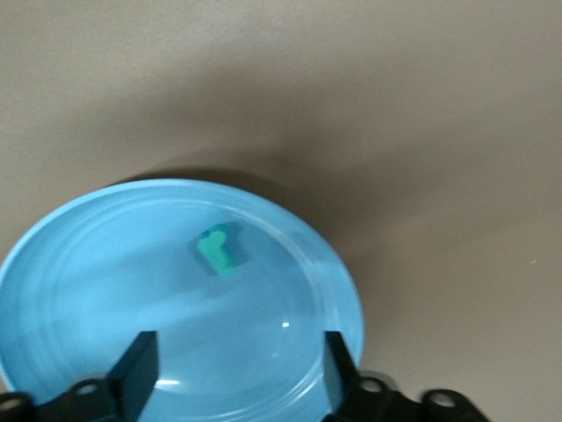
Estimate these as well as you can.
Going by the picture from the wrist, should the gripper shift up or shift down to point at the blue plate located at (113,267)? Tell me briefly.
Up, in the image.
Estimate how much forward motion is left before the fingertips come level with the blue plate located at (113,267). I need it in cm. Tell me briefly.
Roughly 3.8 cm ahead of the tips.
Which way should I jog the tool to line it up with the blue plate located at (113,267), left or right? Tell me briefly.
Left, as far as I can tell.
